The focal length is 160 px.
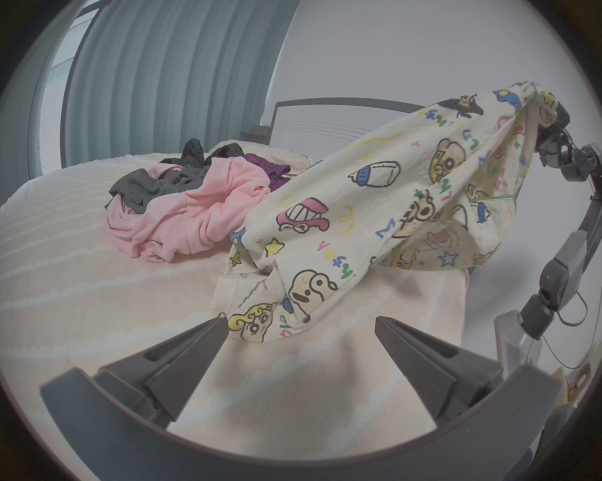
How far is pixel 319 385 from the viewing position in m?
0.108

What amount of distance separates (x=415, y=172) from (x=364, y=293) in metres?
0.173

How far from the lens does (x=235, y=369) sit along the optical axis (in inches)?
4.13

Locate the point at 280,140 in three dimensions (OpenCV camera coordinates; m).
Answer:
(-0.146, -0.725, 1.064)

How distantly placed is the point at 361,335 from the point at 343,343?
2.6 centimetres

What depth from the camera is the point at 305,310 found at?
125 mm

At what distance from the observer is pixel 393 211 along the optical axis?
116 mm

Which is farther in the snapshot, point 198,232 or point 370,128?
point 370,128

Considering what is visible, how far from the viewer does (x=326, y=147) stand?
77.4cm

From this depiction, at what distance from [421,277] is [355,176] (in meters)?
0.305

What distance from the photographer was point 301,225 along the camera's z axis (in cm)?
14.2

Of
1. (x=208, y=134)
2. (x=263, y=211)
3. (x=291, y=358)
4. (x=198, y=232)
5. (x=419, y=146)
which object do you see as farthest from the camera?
(x=208, y=134)

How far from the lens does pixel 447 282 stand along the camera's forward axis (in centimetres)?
30.3

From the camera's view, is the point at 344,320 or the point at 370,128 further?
the point at 370,128

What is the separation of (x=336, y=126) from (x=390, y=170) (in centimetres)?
80.0

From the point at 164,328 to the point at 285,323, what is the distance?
4.65 inches

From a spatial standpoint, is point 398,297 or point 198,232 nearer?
point 198,232

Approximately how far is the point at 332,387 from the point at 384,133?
0.216m

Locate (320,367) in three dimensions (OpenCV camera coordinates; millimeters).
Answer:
(18, 115, 123)

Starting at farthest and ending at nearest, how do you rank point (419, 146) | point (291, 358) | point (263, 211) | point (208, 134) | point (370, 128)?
point (208, 134) → point (370, 128) → point (263, 211) → point (291, 358) → point (419, 146)

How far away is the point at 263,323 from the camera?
13.4 cm

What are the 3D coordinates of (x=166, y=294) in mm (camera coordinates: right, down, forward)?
(-148, 60, 142)

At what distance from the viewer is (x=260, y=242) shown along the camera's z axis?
16.0 cm
